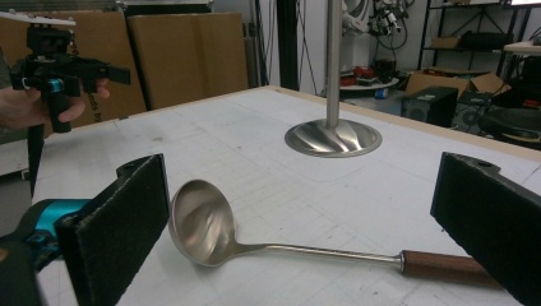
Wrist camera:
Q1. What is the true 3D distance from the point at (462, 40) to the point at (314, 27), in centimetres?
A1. 164.4 cm

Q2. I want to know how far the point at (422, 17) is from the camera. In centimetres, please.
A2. 300.4 cm

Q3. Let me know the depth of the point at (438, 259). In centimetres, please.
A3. 19.0 cm

